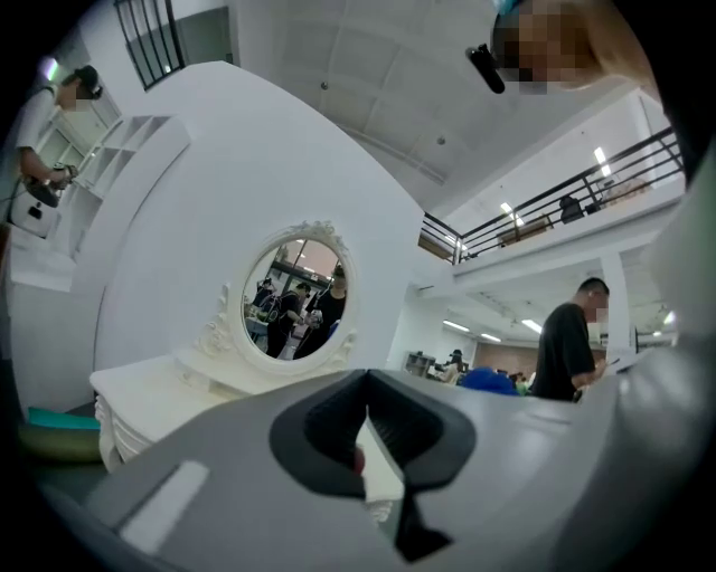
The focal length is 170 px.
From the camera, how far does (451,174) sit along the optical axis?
363.5cm

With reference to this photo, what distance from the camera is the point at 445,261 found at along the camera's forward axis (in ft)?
9.729

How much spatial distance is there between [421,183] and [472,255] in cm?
249.5

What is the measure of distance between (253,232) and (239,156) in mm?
564

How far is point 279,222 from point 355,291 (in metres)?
0.486

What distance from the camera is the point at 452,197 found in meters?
3.691

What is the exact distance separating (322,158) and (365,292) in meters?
0.856

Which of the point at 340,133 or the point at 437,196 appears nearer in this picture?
the point at 340,133

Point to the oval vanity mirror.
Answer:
(297, 296)

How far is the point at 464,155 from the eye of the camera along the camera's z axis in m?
3.055

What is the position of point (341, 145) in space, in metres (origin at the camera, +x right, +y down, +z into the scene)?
(-0.128, -0.953, 0.926)

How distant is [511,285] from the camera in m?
2.156

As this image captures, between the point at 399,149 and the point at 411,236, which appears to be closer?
the point at 411,236

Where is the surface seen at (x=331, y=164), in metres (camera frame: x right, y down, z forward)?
(-0.176, -0.746, 0.877)

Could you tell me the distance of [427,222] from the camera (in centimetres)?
311.5

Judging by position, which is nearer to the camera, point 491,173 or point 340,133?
point 340,133

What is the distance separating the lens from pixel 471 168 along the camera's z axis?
2.993 m

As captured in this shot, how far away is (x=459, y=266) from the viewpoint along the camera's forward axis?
2835mm
